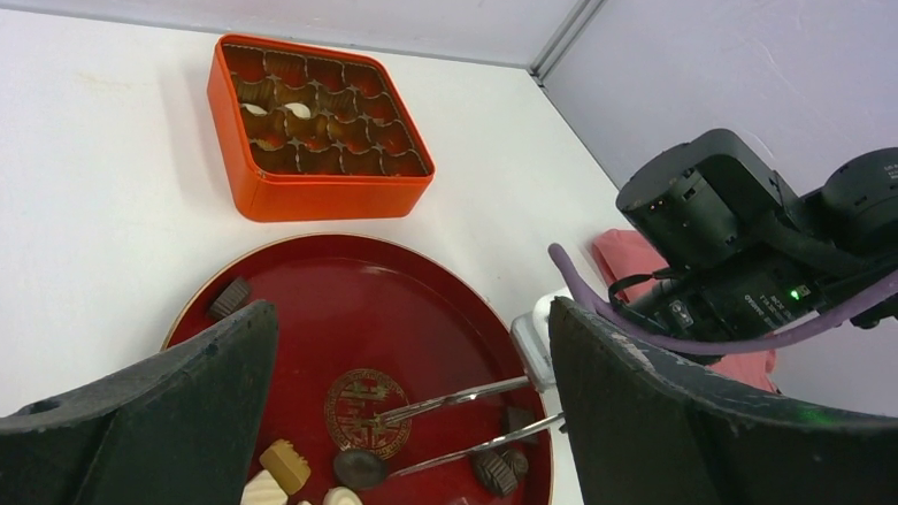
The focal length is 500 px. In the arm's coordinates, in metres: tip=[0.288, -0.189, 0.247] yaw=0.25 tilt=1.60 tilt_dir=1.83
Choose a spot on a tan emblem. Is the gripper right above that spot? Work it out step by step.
Tan emblem: pixel (351, 397)
Going straight down, the gripper lands at: (265, 493)
Offset right in the image ~ 0.053 m
Offset up in the image ~ 0.076 m
Image right, in the arm's axes = (cos(yaw), sin(yaw)) = (cos(0.25), sin(0.25)) = (0.969, 0.247)
Image up, in the arm's axes = (-sin(yaw), cos(yaw)) = (-0.247, 0.969)
Move = offset right * image right + offset up * image up = 0.053 * (0.969, 0.247) + 0.076 * (-0.247, 0.969) = (0.033, 0.087) m
Goal = tip + move = (0.288, -0.189) + (0.033, 0.087) = (0.321, -0.102) m
Length of the move = sqrt(0.033**2 + 0.087**2) = 0.093 m
Lined up (within 0.02 m)? 0.093 >= 0.02, so no
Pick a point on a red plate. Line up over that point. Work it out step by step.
Red plate: pixel (383, 315)
Going straight down, the gripper lands at: (265, 493)
Offset right in the image ~ 0.075 m
Offset up in the image ~ 0.155 m
Image right, in the arm's axes = (cos(yaw), sin(yaw)) = (cos(0.25), sin(0.25)) = (0.969, 0.247)
Image up, in the arm's axes = (-sin(yaw), cos(yaw)) = (-0.247, 0.969)
Move = offset right * image right + offset up * image up = 0.075 * (0.969, 0.247) + 0.155 * (-0.247, 0.969) = (0.034, 0.169) m
Goal = tip + move = (0.288, -0.189) + (0.034, 0.169) = (0.322, -0.020) m
Length of the move = sqrt(0.034**2 + 0.169**2) = 0.172 m
Lined up before moving (within 0.02 m)? 0.172 >= 0.02, so no
